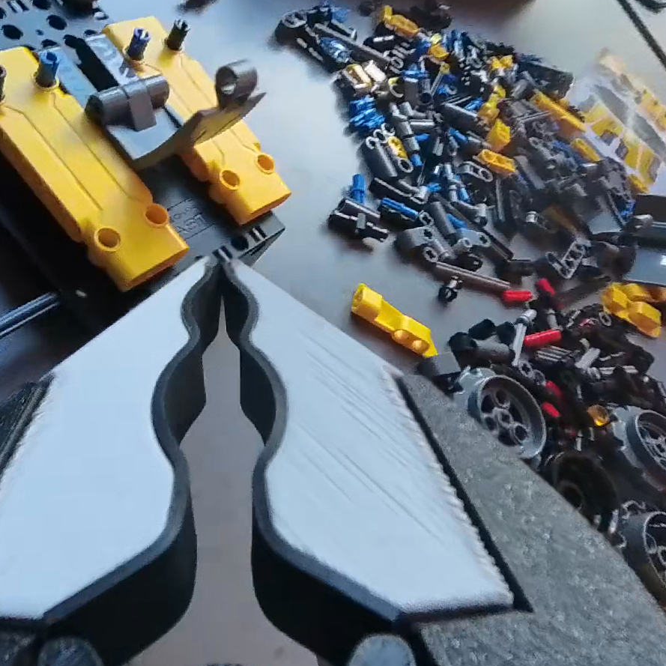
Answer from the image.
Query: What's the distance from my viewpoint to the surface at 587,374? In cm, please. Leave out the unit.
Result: 27.0
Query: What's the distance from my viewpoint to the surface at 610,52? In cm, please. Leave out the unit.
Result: 47.7
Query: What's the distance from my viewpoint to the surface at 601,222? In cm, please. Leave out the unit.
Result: 34.4
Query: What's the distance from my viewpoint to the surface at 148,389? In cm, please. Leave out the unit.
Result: 9.0
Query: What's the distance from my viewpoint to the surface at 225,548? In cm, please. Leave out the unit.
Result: 16.1
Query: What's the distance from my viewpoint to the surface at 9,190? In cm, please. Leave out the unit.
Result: 15.0
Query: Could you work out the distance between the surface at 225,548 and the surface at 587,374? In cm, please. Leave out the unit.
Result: 17.4
